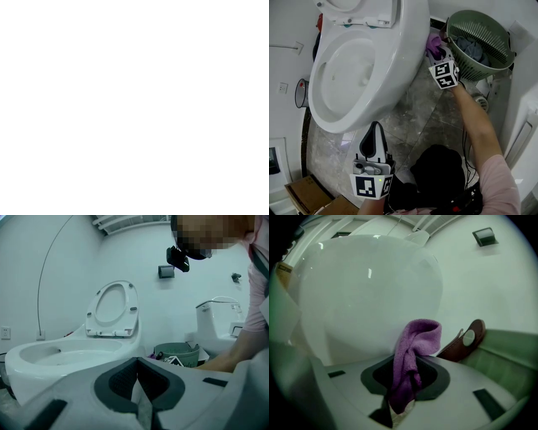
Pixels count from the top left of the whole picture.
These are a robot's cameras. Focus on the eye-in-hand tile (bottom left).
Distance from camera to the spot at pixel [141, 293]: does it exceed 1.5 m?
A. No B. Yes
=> A
